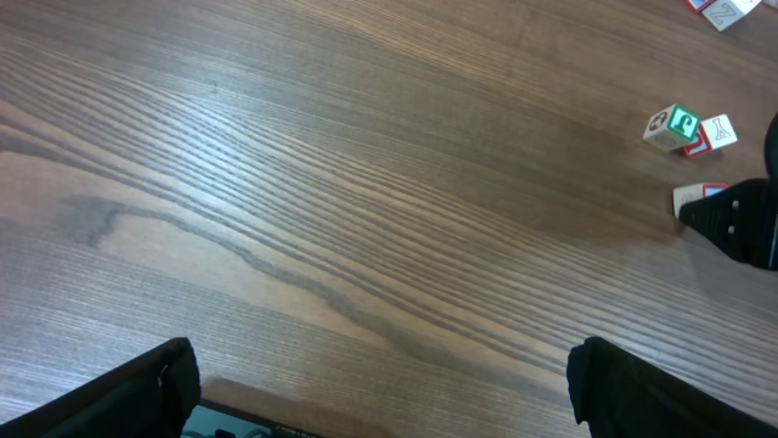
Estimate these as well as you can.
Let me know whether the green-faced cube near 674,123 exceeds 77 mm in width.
No.
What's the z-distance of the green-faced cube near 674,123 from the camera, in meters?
0.367 m.
